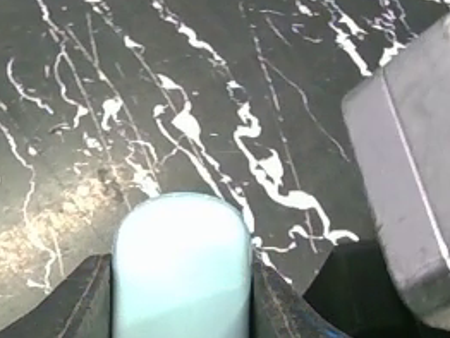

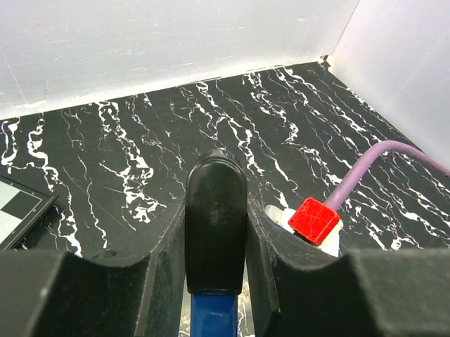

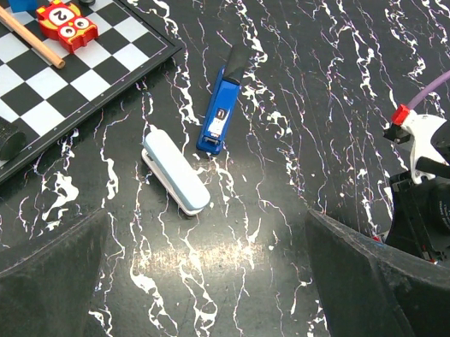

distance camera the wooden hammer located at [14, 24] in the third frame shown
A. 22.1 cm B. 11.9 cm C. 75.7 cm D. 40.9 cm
D.

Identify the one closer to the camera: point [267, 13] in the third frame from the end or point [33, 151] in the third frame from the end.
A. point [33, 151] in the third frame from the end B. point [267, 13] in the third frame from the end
A.

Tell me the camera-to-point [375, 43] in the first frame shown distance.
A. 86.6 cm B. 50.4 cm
B.

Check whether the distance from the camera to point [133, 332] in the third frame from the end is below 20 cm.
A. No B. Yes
B.

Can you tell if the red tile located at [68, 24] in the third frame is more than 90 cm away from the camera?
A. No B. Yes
A.

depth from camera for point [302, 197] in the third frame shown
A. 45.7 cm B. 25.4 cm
A.

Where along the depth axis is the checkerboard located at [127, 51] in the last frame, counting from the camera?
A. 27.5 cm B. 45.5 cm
B.

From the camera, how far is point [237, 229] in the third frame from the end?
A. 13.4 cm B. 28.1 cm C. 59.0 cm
A.

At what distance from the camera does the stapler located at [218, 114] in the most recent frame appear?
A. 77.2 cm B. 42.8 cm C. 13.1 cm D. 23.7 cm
B.

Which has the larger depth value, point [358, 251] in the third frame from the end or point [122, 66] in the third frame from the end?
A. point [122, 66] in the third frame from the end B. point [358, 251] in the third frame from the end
A.

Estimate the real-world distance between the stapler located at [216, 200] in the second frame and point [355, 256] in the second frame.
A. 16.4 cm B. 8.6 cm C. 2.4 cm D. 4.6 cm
B.

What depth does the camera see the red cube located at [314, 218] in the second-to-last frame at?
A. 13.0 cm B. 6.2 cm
A.

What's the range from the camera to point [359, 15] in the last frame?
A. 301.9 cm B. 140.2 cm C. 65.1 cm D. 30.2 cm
C.

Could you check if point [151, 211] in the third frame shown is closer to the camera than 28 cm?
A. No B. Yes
A.

